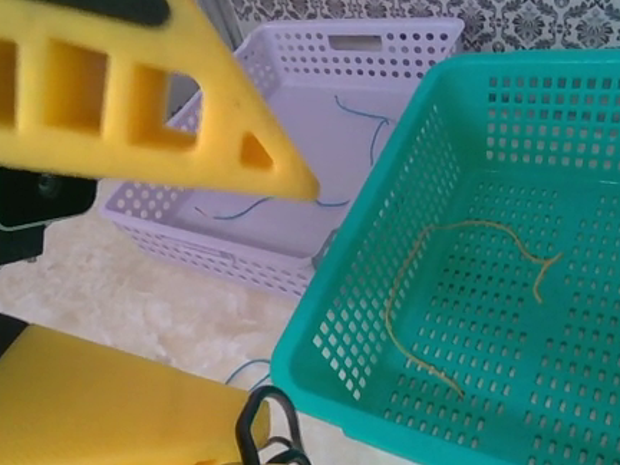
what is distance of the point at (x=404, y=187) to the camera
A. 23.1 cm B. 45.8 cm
B.

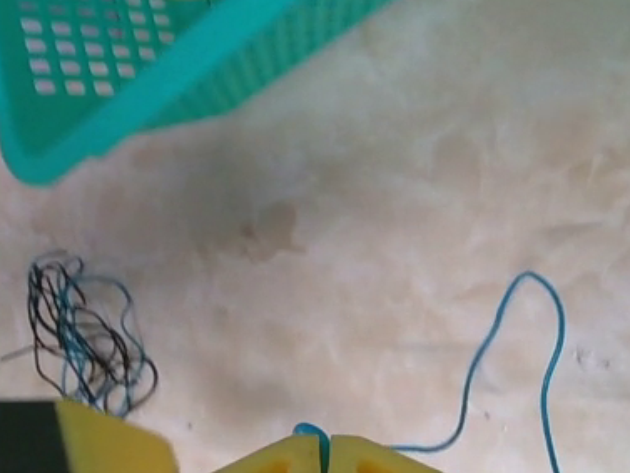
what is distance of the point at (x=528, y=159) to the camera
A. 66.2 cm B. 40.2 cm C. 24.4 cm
C.

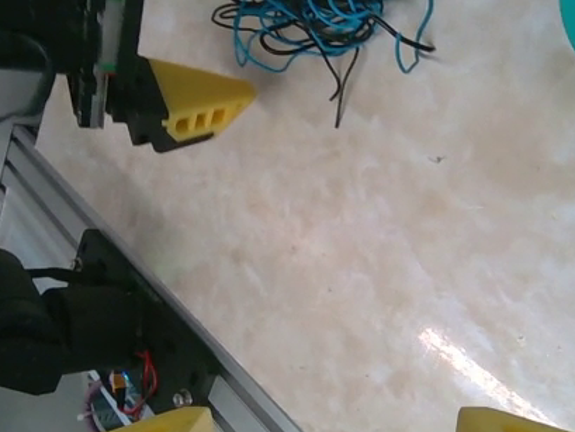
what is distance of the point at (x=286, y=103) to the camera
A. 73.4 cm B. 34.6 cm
B.

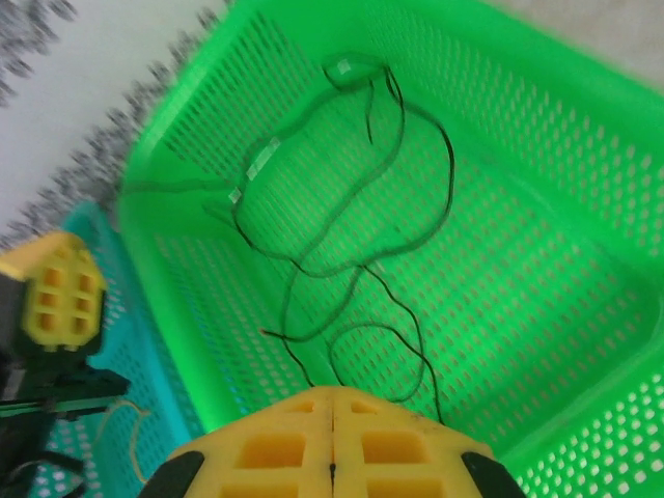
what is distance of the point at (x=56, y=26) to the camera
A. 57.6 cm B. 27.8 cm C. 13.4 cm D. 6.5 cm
B.

